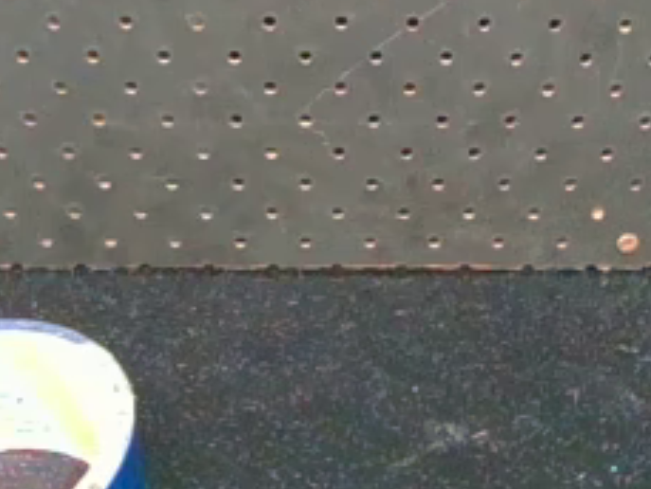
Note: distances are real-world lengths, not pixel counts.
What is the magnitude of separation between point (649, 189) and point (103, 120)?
21.4cm

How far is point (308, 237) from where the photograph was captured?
376 millimetres

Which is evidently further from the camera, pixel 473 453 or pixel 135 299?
pixel 135 299

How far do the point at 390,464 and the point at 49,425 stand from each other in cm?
10.7

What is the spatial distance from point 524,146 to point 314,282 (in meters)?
0.10

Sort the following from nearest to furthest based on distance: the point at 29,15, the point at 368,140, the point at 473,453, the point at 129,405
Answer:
1. the point at 129,405
2. the point at 473,453
3. the point at 29,15
4. the point at 368,140

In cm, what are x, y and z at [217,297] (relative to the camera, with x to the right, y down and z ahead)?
(-4.2, 2.0, 36.8)

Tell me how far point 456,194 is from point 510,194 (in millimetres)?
21

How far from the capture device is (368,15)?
1.088 feet

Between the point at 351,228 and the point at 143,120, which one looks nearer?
the point at 143,120

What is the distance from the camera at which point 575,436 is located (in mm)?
310

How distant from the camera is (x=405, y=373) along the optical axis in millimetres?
334

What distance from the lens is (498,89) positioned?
346mm

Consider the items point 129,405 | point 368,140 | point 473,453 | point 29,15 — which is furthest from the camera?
point 368,140

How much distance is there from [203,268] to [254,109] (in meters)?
0.07

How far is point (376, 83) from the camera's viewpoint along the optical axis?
344 mm

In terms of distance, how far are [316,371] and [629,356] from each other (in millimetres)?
113

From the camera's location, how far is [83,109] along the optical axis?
348 millimetres

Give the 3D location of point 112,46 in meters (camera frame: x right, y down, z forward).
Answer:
(-0.078, -0.073, 0.336)

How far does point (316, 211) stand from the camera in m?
0.37

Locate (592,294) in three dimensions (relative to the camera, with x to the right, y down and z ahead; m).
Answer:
(0.106, 0.019, 0.371)

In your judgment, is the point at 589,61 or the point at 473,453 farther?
the point at 589,61

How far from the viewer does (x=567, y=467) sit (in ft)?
0.98
